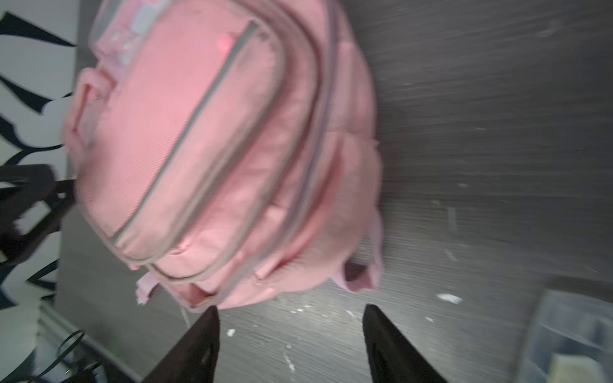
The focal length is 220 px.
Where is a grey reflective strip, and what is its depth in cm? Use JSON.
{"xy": [247, 32], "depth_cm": 16.6}
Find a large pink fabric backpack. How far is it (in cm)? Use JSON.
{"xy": [220, 126], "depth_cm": 16.6}
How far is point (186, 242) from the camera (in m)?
0.189
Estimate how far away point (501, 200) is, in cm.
15.4
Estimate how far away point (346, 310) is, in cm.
19.7
